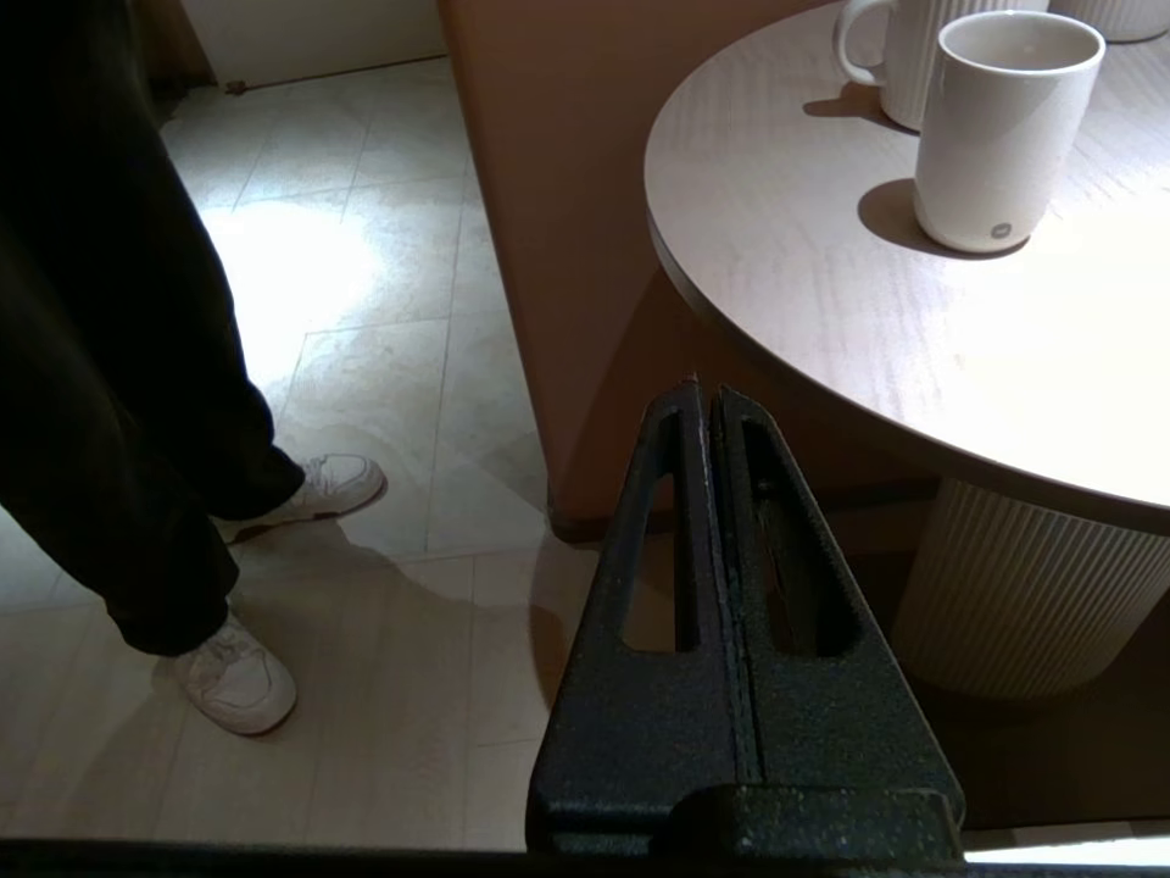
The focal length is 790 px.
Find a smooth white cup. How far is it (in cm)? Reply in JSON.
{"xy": [978, 148], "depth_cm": 39.0}
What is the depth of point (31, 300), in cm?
74.1
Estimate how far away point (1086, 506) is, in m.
0.324
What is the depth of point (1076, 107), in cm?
37.5
